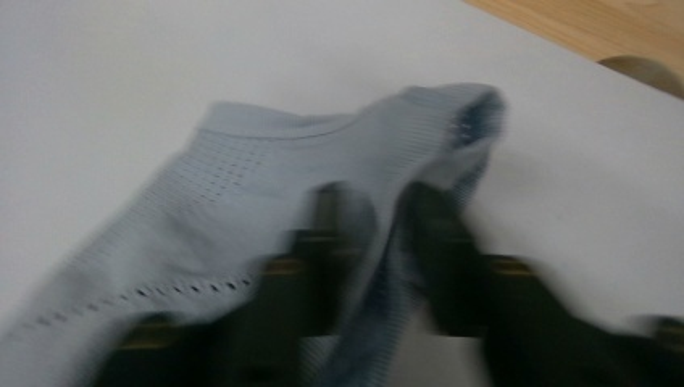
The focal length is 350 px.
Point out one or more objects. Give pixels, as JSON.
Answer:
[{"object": "mesh-patterned cloth", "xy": [266, 170]}]

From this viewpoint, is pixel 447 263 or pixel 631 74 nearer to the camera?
pixel 447 263

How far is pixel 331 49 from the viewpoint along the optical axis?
0.632ft

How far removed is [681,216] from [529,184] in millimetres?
58

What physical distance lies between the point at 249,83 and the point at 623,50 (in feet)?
0.685

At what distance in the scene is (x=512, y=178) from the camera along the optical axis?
0.154m

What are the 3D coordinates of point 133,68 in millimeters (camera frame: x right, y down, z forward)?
(-121, -73, 203)

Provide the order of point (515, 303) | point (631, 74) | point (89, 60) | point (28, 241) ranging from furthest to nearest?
point (89, 60)
point (631, 74)
point (28, 241)
point (515, 303)

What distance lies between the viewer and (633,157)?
15.2 centimetres

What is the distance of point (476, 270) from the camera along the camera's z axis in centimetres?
7.0

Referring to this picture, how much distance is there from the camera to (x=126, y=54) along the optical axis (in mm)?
208

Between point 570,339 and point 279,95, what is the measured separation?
0.164 m

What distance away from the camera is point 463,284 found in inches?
2.89

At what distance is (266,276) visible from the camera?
0.220 ft

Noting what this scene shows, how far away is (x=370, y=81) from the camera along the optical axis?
182mm

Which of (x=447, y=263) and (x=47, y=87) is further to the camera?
(x=47, y=87)

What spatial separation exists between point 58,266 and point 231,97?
4.49 inches

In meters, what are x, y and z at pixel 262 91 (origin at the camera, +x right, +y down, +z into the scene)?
(-0.042, -0.054, 0.186)
